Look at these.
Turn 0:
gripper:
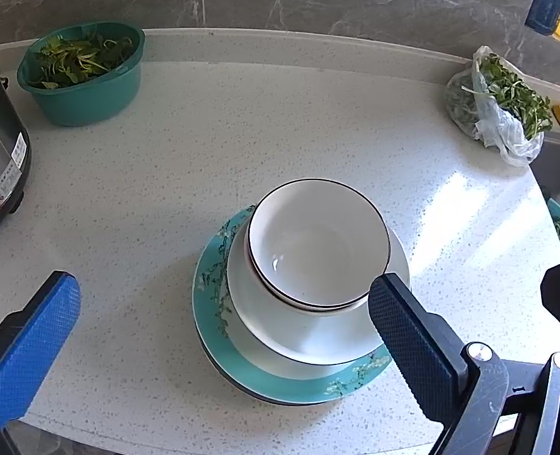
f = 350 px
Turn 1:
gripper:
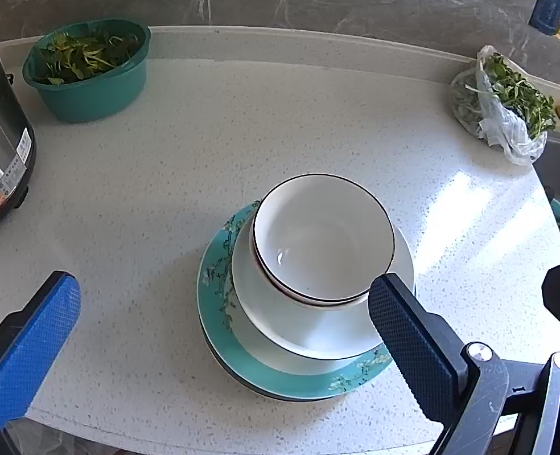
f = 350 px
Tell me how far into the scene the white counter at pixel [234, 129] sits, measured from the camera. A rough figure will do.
Close to 0.44 m.
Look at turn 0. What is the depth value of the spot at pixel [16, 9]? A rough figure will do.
Looks like 0.39 m.
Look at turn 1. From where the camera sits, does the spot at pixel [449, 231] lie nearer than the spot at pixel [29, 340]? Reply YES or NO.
NO.
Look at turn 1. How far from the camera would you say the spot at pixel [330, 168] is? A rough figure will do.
Looks like 0.42 m.
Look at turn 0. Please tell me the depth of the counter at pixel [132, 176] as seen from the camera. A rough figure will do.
Roughly 0.38 m.
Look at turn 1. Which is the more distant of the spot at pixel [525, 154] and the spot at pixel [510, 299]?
The spot at pixel [525, 154] is farther.
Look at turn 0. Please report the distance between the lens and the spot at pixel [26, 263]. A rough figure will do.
Somewhere near 0.30 m.
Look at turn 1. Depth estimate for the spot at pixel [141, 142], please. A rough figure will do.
0.41 m.
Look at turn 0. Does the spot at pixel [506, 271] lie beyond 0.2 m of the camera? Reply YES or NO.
YES.
